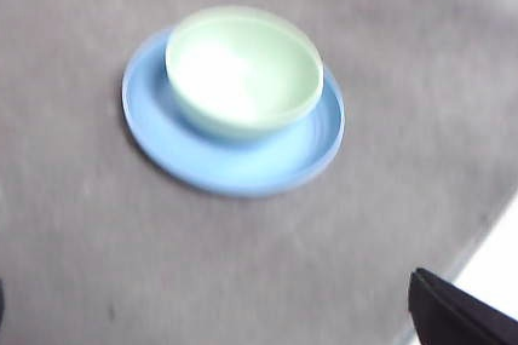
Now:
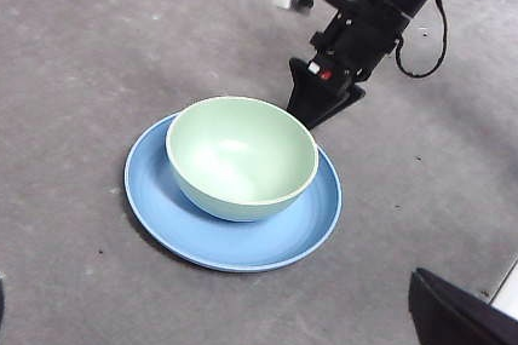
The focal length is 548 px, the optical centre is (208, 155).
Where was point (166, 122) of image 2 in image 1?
[165, 34]
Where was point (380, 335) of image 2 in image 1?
[376, 258]
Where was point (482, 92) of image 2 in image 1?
[495, 17]
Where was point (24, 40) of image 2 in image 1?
out of view
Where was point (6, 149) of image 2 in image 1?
out of view
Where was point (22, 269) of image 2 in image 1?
[19, 185]
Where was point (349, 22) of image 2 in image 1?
moved
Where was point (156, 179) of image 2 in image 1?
[155, 96]
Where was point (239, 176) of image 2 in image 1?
[240, 97]
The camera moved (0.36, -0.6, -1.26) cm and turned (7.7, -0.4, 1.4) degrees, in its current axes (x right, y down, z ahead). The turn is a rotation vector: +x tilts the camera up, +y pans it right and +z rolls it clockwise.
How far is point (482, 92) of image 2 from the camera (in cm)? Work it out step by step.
Same point in image 1: (495, 17)
Lens distortion: small
With the camera's turn undone = (495, 17) rotated by (-7.7, 0.4, -1.4) degrees = (490, 86)
Shift in x = 490 - 482 = 8 px, too small to triangulate
Estimated depth ~ 68.3 cm
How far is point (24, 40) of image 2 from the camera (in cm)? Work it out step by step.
Same point in image 1: out of view, so can't triangulate
Estimated depth ~ 66.0 cm
